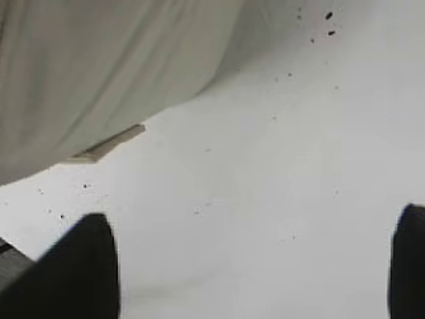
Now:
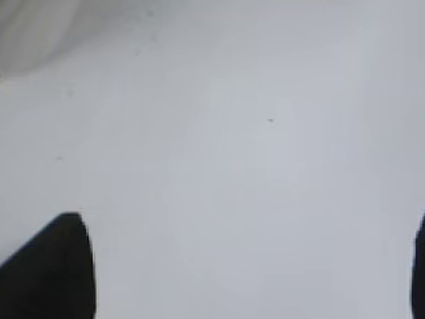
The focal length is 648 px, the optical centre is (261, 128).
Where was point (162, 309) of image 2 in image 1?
out of view
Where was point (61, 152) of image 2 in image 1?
[145, 196]
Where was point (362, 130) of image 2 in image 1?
out of view
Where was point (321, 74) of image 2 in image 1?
[420, 150]
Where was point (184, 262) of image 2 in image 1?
out of view
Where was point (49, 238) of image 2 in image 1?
on the gripper
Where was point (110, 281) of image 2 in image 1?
out of view
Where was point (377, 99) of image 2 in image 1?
out of view
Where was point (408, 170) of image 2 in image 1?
out of view
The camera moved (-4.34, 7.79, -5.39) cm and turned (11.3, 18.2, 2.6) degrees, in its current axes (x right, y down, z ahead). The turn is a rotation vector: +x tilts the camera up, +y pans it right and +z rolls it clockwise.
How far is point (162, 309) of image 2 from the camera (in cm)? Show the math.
Same point in image 1: out of view, so can't triangulate
Depth ≈ 30.8 cm
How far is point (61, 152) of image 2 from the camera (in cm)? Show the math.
Same point in image 1: (145, 196)
Lens distortion: small
Corrected for the turn = (145, 196) rotated by (-11.3, -18.2, -2.6) degrees = (-93, 359)
Parallax in y = 359 − 152 = 207 px
Pixels from centre = 359 − 128 = 231 px
Depth = (focal length × move down − pixels from centre × move ahead) ÷ parallax = (648 × 7.79 − 231 × (-5.39)) ÷ 207 = (5047.92 − (-1245.09)) ÷ 207 = 6293.01 ÷ 207 = 30.4 cm
